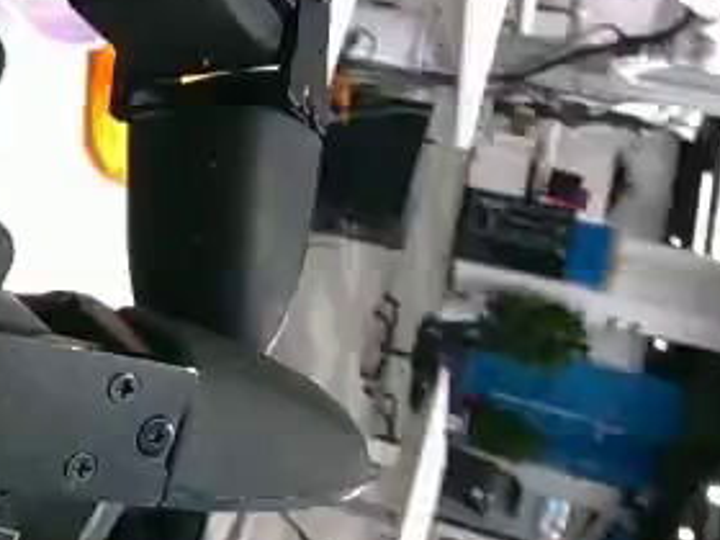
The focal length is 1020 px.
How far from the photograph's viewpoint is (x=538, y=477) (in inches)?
197.91

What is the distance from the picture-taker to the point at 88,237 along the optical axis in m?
0.442

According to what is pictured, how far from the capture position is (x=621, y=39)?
2.363 m

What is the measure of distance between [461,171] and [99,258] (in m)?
4.453

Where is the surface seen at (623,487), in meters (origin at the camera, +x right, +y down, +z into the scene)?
(1.176, 0.987, 4.969)

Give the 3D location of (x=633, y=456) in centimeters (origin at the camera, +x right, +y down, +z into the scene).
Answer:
(122.0, 84.3, 495.6)

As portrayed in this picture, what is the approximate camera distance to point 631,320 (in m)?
4.883

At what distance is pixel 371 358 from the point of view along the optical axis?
4.360m

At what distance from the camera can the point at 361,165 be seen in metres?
2.553

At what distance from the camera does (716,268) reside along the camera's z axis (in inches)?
189.03

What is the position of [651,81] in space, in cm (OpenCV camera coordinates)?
(63.7, -42.5, 235.3)

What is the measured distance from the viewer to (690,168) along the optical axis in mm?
4908

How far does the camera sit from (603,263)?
478.7cm
